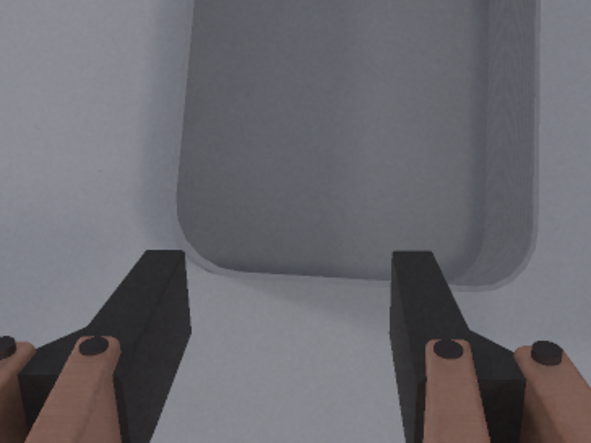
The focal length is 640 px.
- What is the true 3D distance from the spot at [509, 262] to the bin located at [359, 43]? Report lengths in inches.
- About 6.9 in
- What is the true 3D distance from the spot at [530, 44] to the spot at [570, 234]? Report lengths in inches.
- About 5.7 in
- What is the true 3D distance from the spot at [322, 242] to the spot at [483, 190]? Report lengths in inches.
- About 4.8 in
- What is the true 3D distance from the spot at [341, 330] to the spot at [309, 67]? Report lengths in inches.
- About 6.9 in
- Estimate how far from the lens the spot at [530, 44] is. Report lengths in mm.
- About 395 mm
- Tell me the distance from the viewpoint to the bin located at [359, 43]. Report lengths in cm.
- About 42.9 cm
